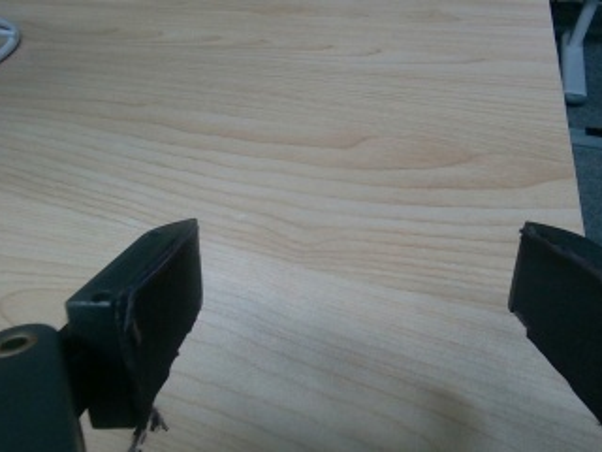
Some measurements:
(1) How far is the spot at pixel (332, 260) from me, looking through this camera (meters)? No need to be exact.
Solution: 0.15 meters.
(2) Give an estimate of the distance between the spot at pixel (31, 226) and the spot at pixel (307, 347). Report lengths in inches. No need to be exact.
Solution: 5 inches.
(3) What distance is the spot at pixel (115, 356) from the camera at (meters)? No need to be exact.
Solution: 0.07 meters.
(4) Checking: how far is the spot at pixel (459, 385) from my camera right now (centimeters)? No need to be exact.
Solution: 12 centimeters.
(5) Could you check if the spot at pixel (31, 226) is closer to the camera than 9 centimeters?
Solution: No.
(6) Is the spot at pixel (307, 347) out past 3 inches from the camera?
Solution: Yes.
